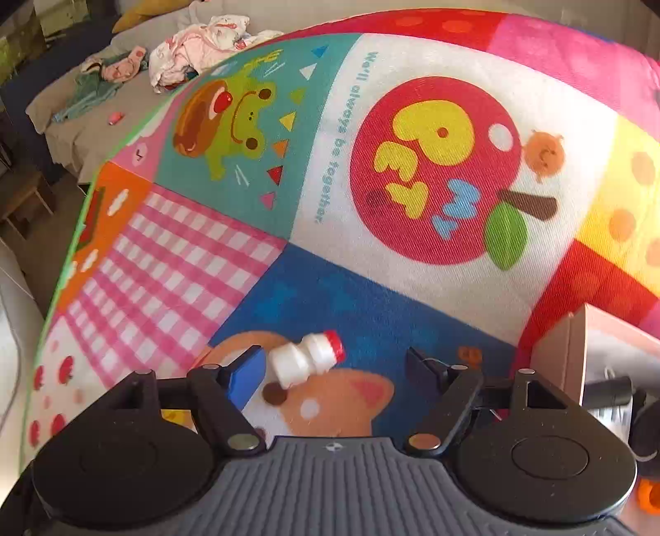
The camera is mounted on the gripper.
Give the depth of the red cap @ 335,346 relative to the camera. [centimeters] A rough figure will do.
18 cm
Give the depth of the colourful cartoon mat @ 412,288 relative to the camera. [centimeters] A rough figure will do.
22 cm
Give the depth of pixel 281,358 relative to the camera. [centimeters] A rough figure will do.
17 cm
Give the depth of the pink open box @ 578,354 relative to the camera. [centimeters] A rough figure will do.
12 cm
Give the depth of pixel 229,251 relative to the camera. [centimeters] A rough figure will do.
25 cm
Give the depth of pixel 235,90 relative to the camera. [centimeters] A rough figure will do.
24 cm
